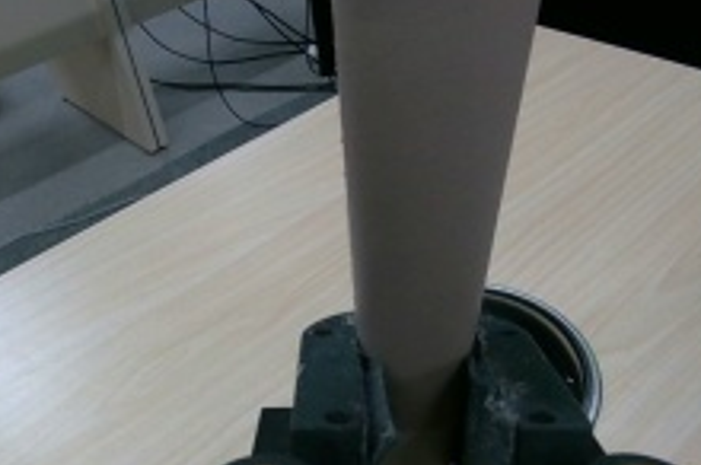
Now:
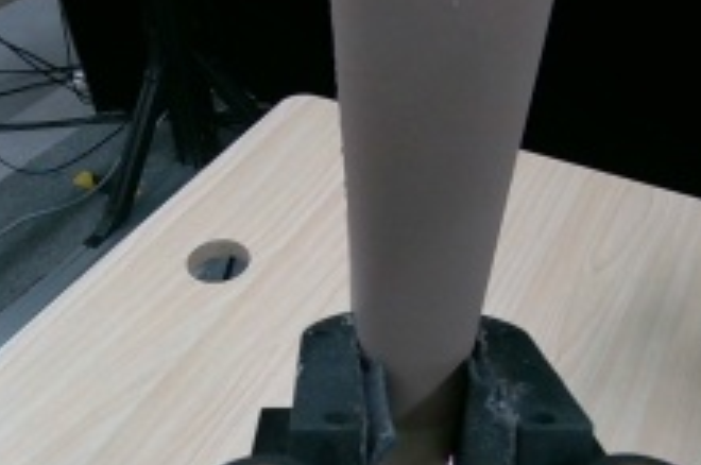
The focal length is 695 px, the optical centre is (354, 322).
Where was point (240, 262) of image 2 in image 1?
hidden
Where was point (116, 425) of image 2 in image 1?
[258, 241]
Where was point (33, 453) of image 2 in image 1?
[186, 251]
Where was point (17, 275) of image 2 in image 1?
hidden
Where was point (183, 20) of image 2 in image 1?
out of view
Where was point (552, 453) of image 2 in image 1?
on the gripper
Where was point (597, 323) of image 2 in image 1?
out of view
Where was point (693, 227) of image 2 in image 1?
out of view
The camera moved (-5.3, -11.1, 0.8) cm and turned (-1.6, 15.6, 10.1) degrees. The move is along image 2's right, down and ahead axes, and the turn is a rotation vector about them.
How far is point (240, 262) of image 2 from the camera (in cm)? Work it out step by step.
Same point in image 1: hidden, so can't triangulate
Depth by eye ≈ 55.8 cm
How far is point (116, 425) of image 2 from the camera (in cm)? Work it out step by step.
Same point in image 1: (258, 241)
Lens distortion: small
With the camera's turn undone = (258, 241) rotated by (1.6, -15.6, -10.1) degrees = (36, 251)
Disparity in y = 251 − 425 = -174 px
Pixels from centre = 251 − 322 = -71 px
Depth = (focal length × move down − pixels from centre × move ahead) ÷ disparity = (695 × (-11.1) − (-71) × 0.8) ÷ (-174) = (-7714.5 − (-56.8)) ÷ (-174) = -7657.7 ÷ (-174) = 44.0 cm
